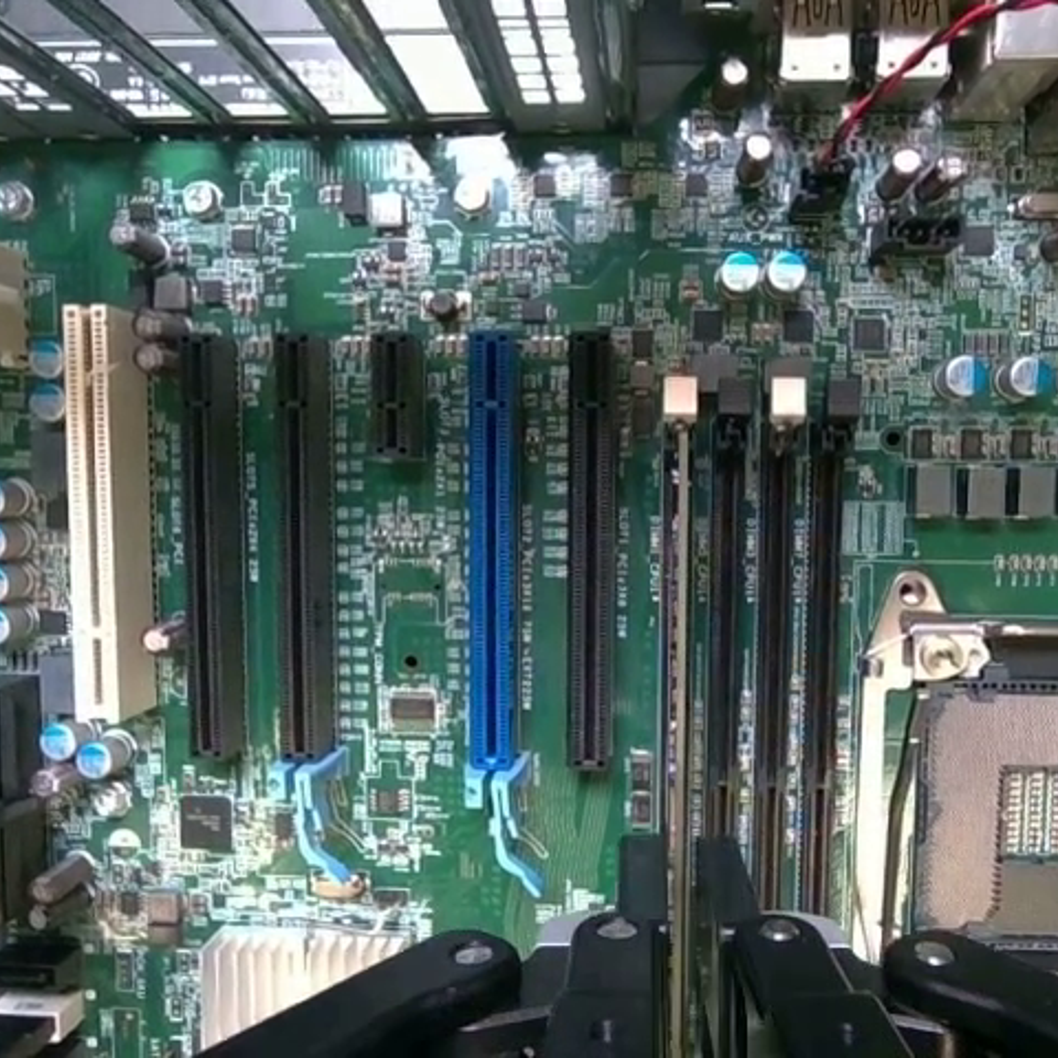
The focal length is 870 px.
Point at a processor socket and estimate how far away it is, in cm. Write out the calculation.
Pixel: (1045, 805)
Opposite edges: (1032, 946), (1040, 684)
Size in the image = √((1040 − 1032)² + (946 − 684)²) = 262 px
Actual size ≈ 5.7 cm
Distance from the camera = focal length × actual size / size in the image = 870 × 5.7 / 262 = 18.9 cm
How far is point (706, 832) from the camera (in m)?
0.19
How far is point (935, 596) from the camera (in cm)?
18.3
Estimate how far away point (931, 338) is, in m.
0.18
